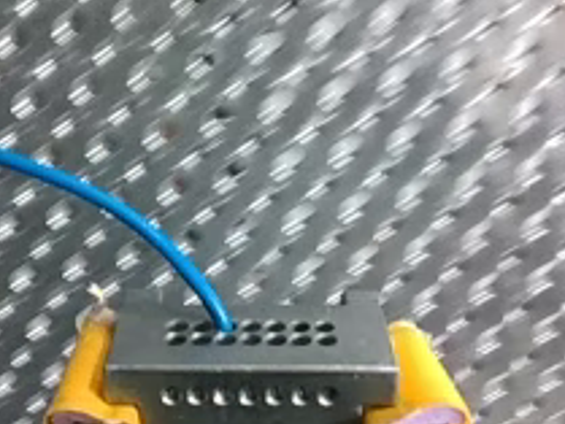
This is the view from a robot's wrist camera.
If you measured straight from point (379, 252) to point (506, 190) with a ruler, what would you get, in centimeters? Reply in plain English.
The estimated distance from point (506, 190) to point (379, 252) is 4.8 cm.
Point (66, 236) is how far from the camera, in centimeters? Reply in plain English.
The depth of point (66, 236) is 28.5 cm.
Please tell me the depth of point (177, 279) as seen from the camera. In centimeters, please. Reply in plain English.
The distance from the camera to point (177, 279) is 29.1 cm.
Point (223, 136) is how far from the camera, in centimeters? Reply in plain English.
In this image, the depth of point (223, 136) is roughly 27.4 cm.
Of point (271, 406) and point (379, 252), which is a longer way from the camera? Reply in plain English.
Of point (271, 406) and point (379, 252), the more distant from the viewpoint is point (379, 252).
Estimate the distance from the camera to point (563, 139). In centimeters, please. Reply in plain English.
The image puts point (563, 139) at a depth of 27.6 cm.
